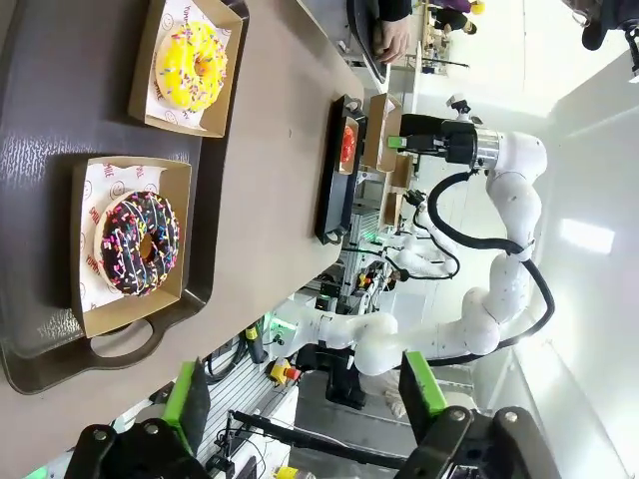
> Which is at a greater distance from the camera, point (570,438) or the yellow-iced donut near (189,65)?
It's point (570,438).
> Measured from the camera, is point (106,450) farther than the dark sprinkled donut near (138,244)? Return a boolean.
false
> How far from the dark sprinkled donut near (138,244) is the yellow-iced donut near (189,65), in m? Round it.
Best guess: 0.17 meters.
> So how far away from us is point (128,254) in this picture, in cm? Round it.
Depth: 27 centimeters.
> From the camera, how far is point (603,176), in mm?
Around 2467 millimeters.
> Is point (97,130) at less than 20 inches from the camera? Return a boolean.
true
